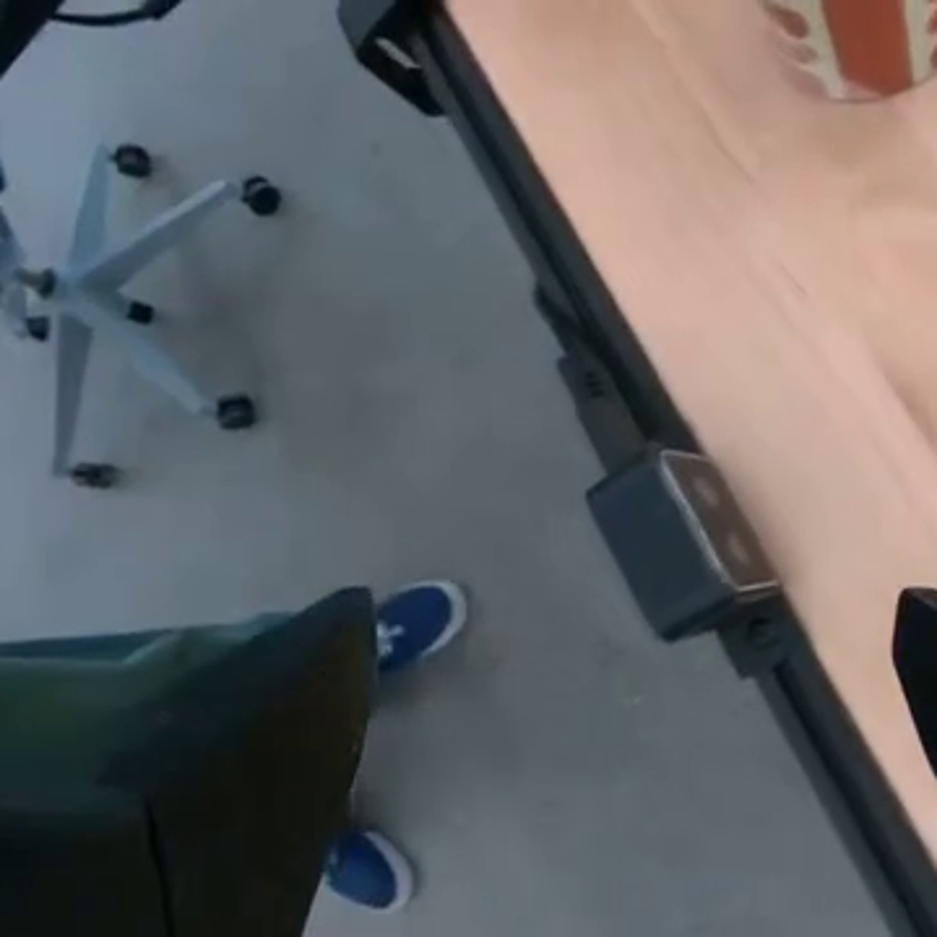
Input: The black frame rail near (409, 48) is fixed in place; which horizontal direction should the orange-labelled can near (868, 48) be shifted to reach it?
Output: left
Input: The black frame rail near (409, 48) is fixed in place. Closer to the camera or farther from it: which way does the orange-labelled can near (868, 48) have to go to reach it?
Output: farther
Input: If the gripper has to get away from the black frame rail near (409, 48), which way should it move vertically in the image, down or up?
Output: down
